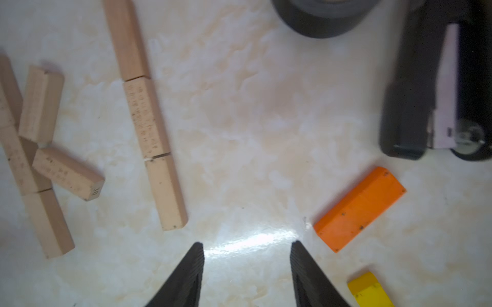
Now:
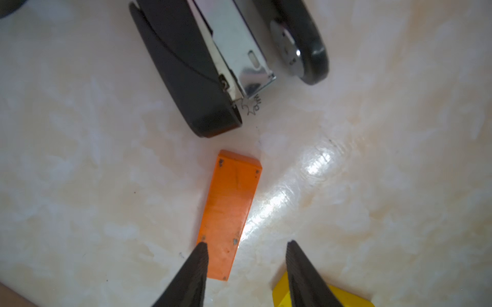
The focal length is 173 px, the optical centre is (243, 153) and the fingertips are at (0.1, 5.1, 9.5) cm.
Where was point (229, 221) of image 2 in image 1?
[366, 212]
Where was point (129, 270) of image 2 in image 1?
[263, 209]
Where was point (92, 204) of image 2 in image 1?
[278, 154]
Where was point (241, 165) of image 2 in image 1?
[396, 182]
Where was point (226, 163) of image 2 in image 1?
[389, 176]
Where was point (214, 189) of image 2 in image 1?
[369, 186]
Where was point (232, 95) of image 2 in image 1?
[427, 143]
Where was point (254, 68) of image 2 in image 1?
[446, 137]
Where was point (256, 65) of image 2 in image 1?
[448, 136]
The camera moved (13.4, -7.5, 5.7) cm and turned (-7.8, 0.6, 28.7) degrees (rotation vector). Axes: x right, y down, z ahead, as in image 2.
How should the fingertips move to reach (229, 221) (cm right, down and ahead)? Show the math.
In image 1: (366, 212)
Lens distortion: small
With the camera's turn undone = (366, 212) rotated by (7.8, -0.6, -28.7) degrees = (369, 124)
Shift in x = 369 - 229 = 140 px
Pixels from centre = 369 - 243 = 126 px
Depth = (focal length × move right - pixels from centre × move ahead) / shift = (173 × 13.4 - 126 × 5.7) / 140 = (2318.2 - 718.2) / 140 = 1600 / 140 = 11.4 cm
Right of the camera ≈ -0.9 cm
Down from the camera ≈ 4.2 cm
Offset = (right, down, depth) - fingertips = (-0.9, 4.2, 11.4) - (0.1, 5.1, 9.5) = (-1.0, -0.9, 1.9) cm
Would closing now pinch that exact spot? no
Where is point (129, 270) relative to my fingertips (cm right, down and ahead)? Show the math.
In image 1: (263, 209)
Lens distortion: small
With the camera's turn undone = (263, 209) rotated by (7.8, -0.6, -28.7) degrees = (279, 169)
Shift in x = 279 - 129 = 150 px
Pixels from centre = 279 - 243 = 36 px
Depth = (focal length × move right - pixels from centre × move ahead) / shift = (173 × 13.4 - 36 × 5.7) / 150 = (2318.2 - 205.2) / 150 = 2113 / 150 = 14.1 cm
Right of the camera ≈ -9.4 cm
Down from the camera ≈ 9.0 cm
Offset = (right, down, depth) - fingertips = (-9.4, 9.0, 14.1) - (0.1, 5.1, 9.5) = (-9.5, 3.9, 4.6) cm
Would closing now pinch that exact spot? no
